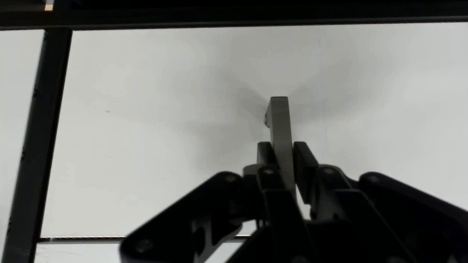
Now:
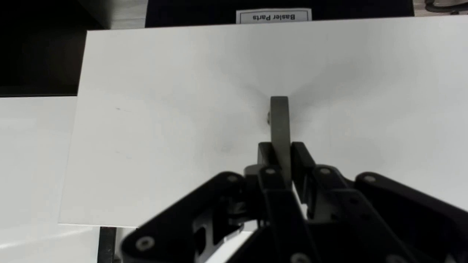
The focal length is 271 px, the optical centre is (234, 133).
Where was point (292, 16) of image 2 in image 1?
out of view
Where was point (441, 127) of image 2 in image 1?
out of view
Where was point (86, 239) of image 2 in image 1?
out of view
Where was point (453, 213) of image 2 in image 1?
on the gripper
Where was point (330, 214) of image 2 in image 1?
on the gripper
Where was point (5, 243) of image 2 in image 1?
out of view
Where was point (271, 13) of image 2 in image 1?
out of view
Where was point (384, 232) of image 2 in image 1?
on the gripper
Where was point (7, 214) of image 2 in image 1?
out of view
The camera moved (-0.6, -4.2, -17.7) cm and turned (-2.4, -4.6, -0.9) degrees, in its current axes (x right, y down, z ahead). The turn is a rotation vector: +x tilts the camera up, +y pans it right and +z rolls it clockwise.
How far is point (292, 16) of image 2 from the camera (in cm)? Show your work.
Match in image 1: out of view, so can't triangulate
Estimated depth ≈ 32.5 cm
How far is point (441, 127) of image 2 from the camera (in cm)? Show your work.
Match in image 1: out of view, so can't triangulate
Estimated depth ≈ 20.1 cm
